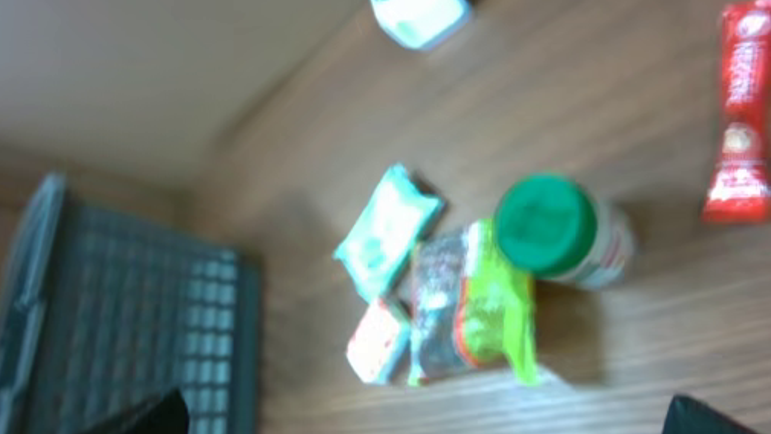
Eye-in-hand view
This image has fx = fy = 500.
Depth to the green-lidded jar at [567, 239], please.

29.9 centimetres.

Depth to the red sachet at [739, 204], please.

30.1 centimetres.

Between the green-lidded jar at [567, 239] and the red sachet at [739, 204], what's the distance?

10.9 centimetres.

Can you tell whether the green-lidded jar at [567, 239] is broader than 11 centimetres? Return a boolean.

False

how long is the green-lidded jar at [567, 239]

9.5 centimetres.

